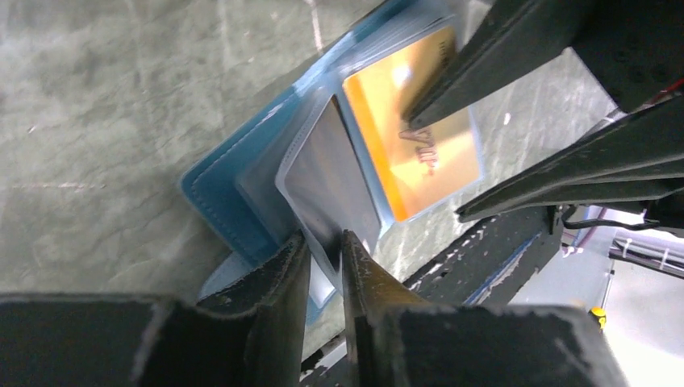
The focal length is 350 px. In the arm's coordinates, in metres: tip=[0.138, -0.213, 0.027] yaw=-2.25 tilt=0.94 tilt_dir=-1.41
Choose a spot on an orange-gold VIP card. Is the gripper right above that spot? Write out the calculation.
Orange-gold VIP card: pixel (426, 161)
Spot straight below the gripper: (299, 224)
Gap right in the image ≈ 0.057 m
Gap up in the image ≈ 0.028 m
Image right, in the arm's axes = (cos(yaw), sin(yaw)) = (cos(-2.25), sin(-2.25)) = (-0.628, -0.778)
Image up, in the arm's axes = (-sin(yaw), cos(yaw)) = (0.778, -0.628)
Move = gap right × image right + gap up × image up = 0.057 × (-0.628, -0.778) + 0.028 × (0.778, -0.628) = (-0.014, -0.062) m
Goal = tip + move = (0.138, -0.213) + (-0.014, -0.062) = (0.124, -0.275) m
Distance to move = √((-0.014)² + (-0.062)²) = 0.064 m
Lined up (within 0.02 m)? 0.064 ≥ 0.02, so no
